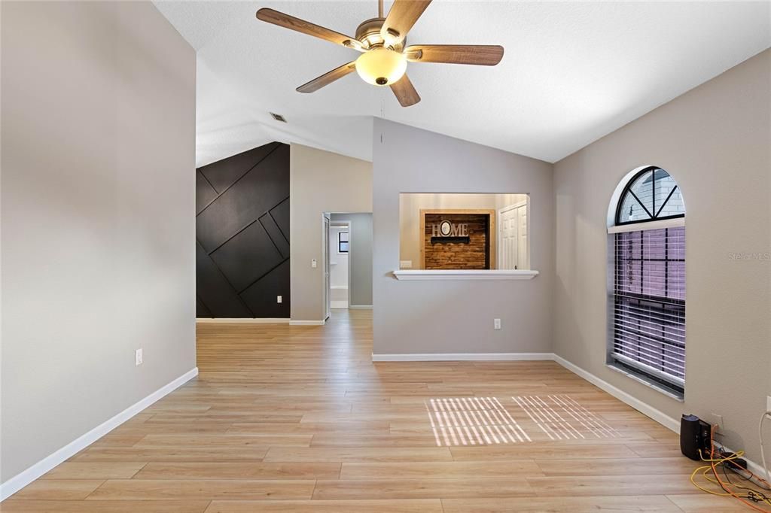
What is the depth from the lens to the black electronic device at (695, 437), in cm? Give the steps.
Edge pixels: (695, 415), (695, 460)
Real size parallel to the image plane ≈ 25.6 cm
Apparent size = 460 - 415 = 45 px
Focal length ≈ 370 px
Depth = focal length × real size / apparent size = 370 × 25.6 / 45 = 210.5 cm
